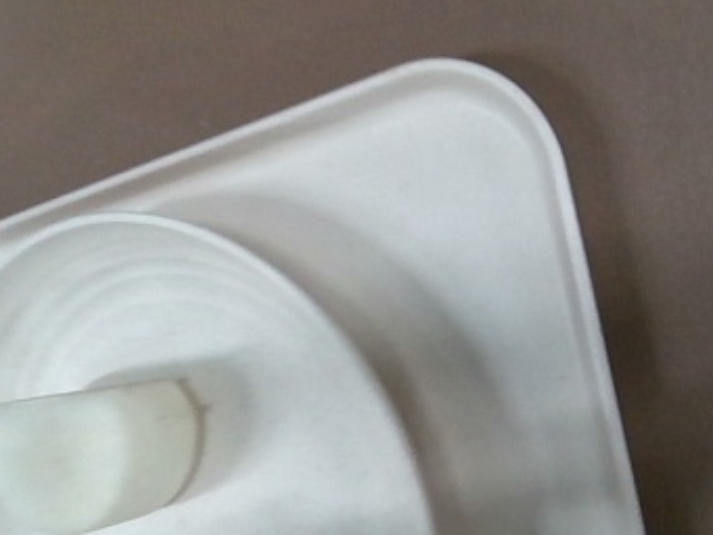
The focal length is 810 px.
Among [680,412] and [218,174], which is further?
[218,174]

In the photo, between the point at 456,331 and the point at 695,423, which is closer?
the point at 695,423

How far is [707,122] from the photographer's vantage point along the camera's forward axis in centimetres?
18.7

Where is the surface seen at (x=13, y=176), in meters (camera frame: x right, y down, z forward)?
(-0.128, -0.034, 0.310)

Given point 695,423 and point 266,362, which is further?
point 266,362

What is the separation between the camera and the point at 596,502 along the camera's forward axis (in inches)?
7.91

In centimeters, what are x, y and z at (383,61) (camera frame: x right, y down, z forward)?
(0.8, -5.7, 22.8)

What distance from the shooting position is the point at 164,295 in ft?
0.882

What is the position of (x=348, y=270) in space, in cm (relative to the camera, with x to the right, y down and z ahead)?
(-0.2, 0.1, 23.5)

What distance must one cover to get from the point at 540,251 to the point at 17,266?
0.597ft

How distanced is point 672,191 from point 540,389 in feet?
0.195

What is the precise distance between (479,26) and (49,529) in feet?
0.624

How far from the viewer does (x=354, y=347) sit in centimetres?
23.4

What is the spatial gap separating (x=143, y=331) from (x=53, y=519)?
0.067 meters

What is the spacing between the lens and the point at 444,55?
219 mm

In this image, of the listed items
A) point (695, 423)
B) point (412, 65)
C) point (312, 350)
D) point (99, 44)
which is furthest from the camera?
point (99, 44)

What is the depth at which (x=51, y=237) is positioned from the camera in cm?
27.5

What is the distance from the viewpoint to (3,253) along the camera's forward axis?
31.4 cm

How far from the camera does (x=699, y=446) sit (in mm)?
191

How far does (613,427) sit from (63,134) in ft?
0.699

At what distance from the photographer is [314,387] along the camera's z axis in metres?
0.241

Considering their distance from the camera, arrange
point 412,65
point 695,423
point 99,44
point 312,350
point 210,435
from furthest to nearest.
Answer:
point 99,44, point 210,435, point 312,350, point 412,65, point 695,423
